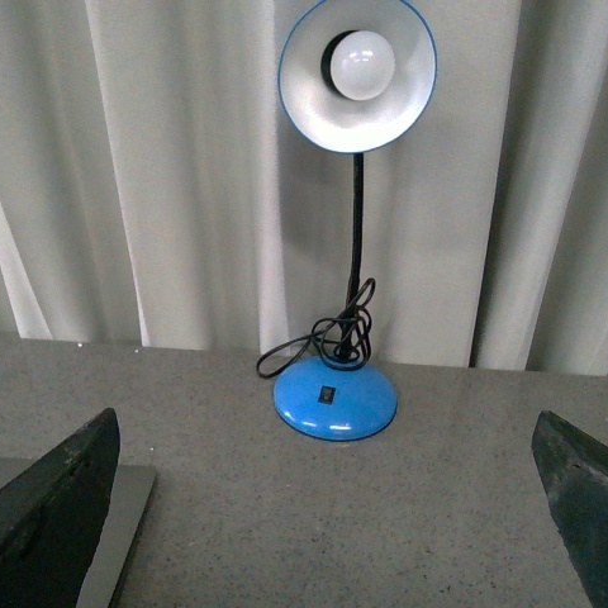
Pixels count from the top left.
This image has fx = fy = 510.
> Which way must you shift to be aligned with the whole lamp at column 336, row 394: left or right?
Right
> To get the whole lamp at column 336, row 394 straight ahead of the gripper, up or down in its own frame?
Down
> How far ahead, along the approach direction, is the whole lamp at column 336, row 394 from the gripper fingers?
About 13.7 in
